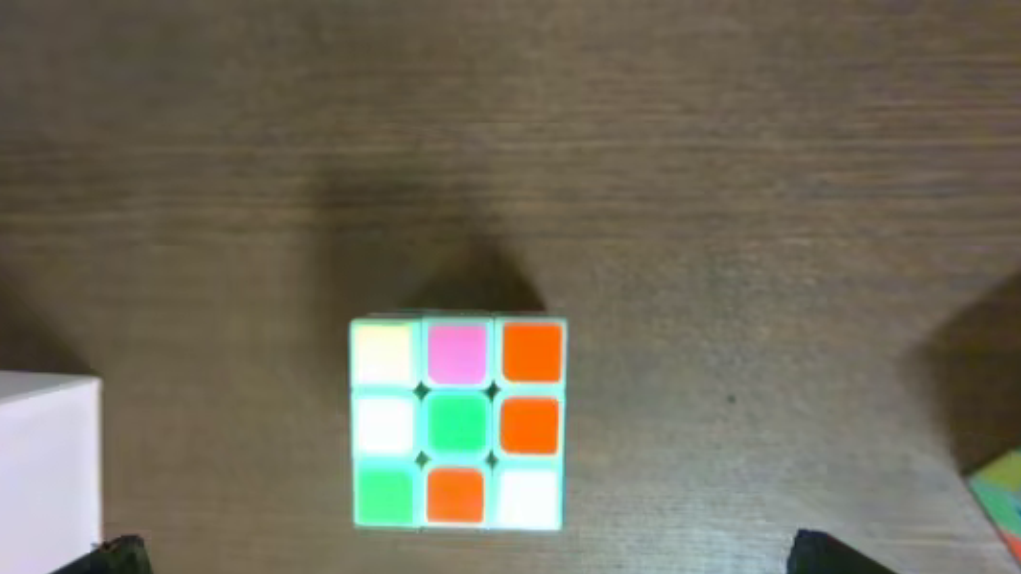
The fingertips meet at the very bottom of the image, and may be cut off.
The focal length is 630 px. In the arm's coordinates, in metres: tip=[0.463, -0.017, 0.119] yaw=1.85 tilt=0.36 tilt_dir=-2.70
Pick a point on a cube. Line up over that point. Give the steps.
Cube: at (455, 373)
Spot straight below the gripper: (470, 457)
Offset right in the picture ≈ -0.004 m
Offset up in the picture ≈ 0.022 m
Picture right, in the arm's axes = (cos(yaw), sin(yaw)) = (cos(1.85), sin(1.85)) = (-0.276, 0.961)
Picture up, in the arm's axes = (-sin(yaw), cos(yaw)) = (-0.961, -0.276)
Move = offset right × picture right + offset up × picture up = -0.004 × (-0.276, 0.961) + 0.022 × (-0.961, -0.276) = (-0.020, -0.010) m
Goal = tip + move = (0.463, -0.017) + (-0.020, -0.010) = (0.443, -0.027) m
Distance to move = √((-0.020)² + (-0.010)²) = 0.022 m
Lined up to begin with (within 0.02 m)? 0.022 ≥ 0.02, so no
